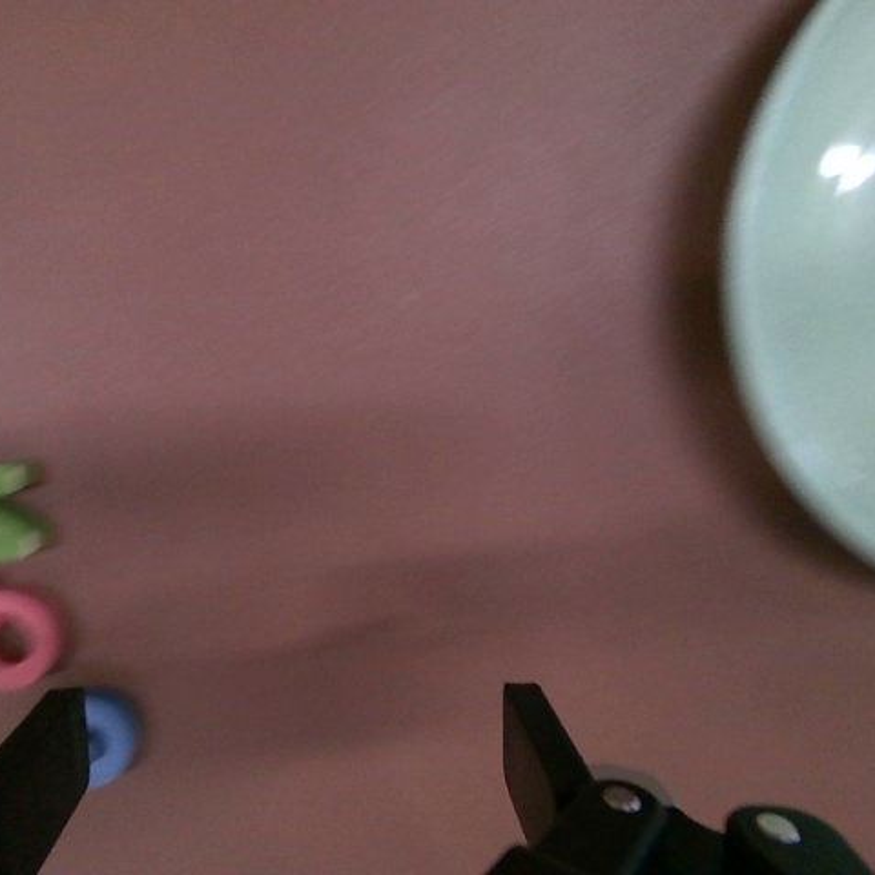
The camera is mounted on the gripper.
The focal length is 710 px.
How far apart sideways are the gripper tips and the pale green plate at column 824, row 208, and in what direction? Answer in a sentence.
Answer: To line the gripper up with the pale green plate at column 824, row 208, it needs to move 0.146m to the right.
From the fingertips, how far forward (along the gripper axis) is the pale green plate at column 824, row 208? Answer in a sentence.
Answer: To be level with the pale green plate at column 824, row 208, the gripper must still advance 0.043m.
